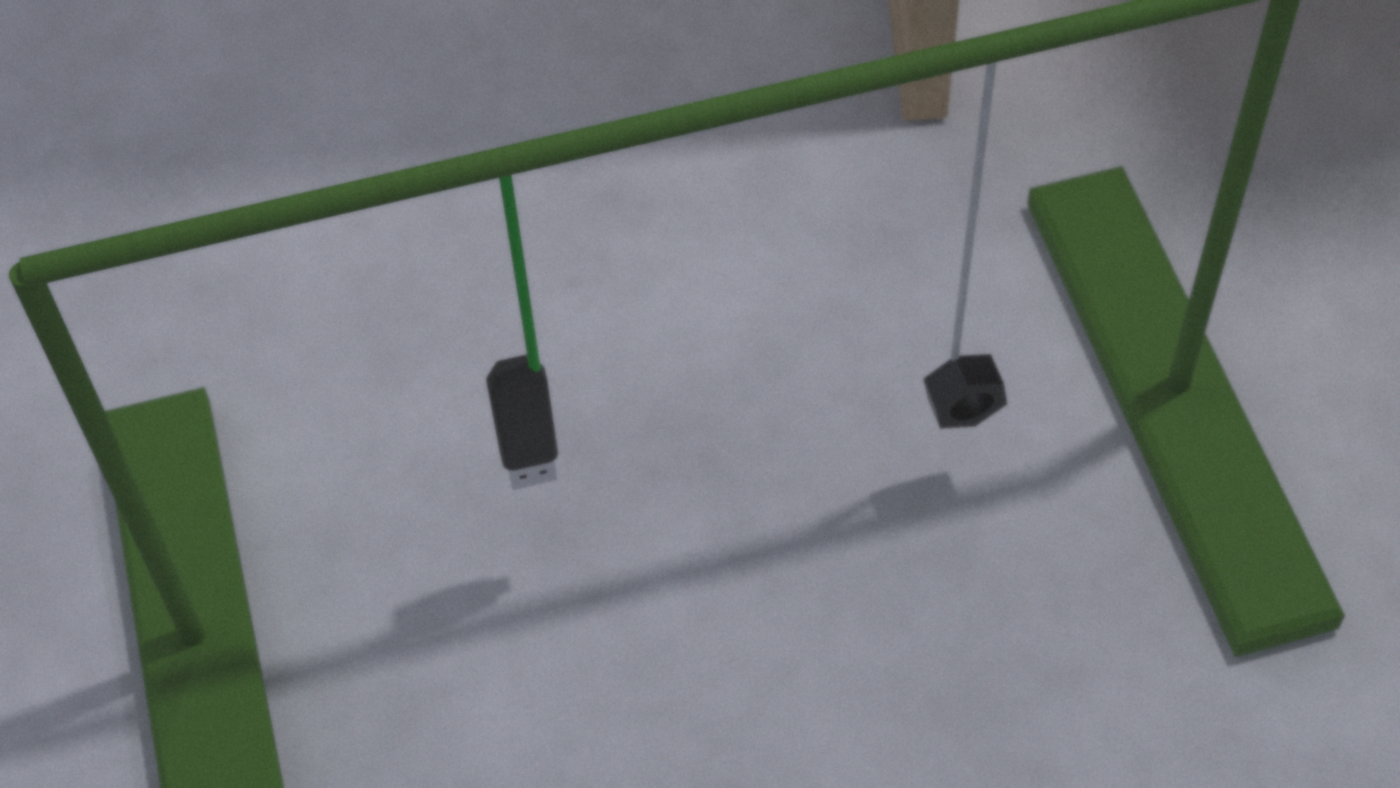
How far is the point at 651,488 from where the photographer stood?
0.636m

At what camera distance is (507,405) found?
0.547 m

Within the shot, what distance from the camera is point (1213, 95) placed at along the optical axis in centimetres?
71.0

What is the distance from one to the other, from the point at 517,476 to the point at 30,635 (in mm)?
148

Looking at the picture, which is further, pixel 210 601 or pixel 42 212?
pixel 42 212

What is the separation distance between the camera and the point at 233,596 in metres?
0.607

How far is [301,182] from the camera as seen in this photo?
70.0cm

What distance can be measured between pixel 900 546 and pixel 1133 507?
67mm

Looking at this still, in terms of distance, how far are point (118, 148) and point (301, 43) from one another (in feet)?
0.226

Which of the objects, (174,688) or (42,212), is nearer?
(174,688)

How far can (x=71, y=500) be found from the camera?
0.639 metres

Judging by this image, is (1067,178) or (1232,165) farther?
(1067,178)

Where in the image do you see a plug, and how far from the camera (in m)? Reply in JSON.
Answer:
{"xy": [523, 421], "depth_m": 0.555}

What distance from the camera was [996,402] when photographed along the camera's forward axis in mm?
597

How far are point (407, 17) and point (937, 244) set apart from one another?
19.3 cm

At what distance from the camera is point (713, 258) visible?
0.680 meters

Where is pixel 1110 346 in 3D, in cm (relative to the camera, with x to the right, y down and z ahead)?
(11.8, -1.4, 64.5)

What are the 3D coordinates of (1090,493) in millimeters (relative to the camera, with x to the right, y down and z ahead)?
(110, 28, 632)
